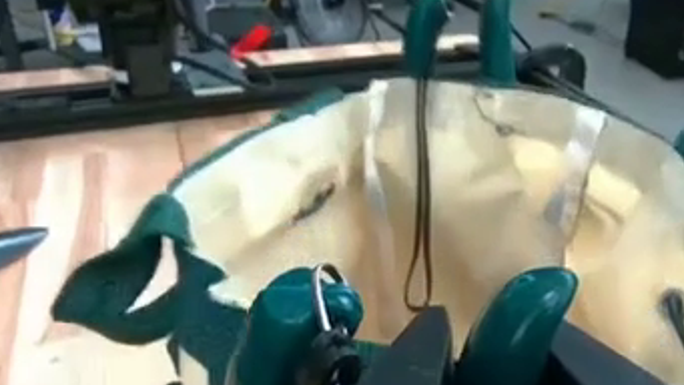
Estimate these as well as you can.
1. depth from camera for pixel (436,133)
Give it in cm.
25.6cm
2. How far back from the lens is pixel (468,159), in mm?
256mm
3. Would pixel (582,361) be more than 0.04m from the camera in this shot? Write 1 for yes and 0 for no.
1
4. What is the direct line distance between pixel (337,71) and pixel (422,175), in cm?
44.1cm
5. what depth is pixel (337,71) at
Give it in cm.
68.1cm
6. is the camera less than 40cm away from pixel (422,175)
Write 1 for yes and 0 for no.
1
